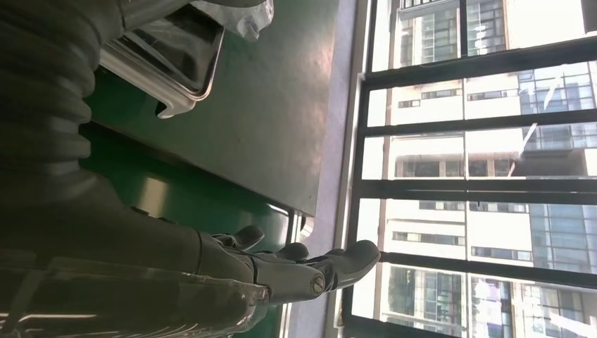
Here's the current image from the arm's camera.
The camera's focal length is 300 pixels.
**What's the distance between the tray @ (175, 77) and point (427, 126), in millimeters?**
2111 mm

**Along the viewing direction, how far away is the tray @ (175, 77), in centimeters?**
22.5 cm

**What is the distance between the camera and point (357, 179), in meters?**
2.198 m

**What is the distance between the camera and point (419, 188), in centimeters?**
201.3 cm

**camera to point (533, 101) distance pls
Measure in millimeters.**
1833 mm

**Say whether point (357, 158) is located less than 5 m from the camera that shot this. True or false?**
True

